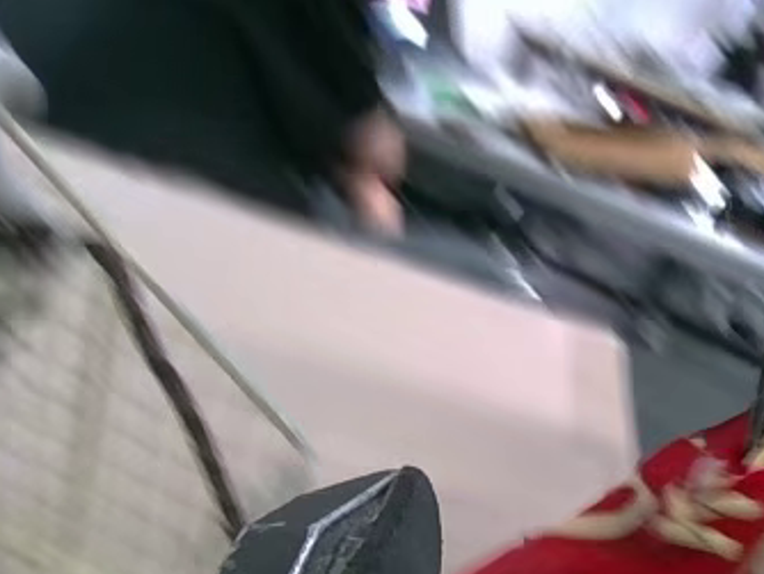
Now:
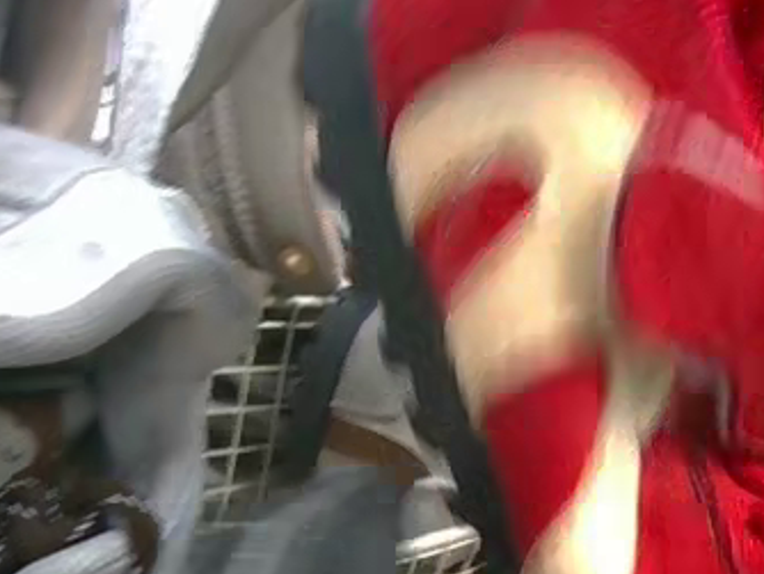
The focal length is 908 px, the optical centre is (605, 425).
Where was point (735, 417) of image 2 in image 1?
moved
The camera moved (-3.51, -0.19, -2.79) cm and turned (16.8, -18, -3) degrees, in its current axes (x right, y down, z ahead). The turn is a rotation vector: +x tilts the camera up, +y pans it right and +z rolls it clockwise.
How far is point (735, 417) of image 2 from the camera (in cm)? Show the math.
Match in image 1: it moved, so can't triangulate
Depth ≈ 10.5 cm
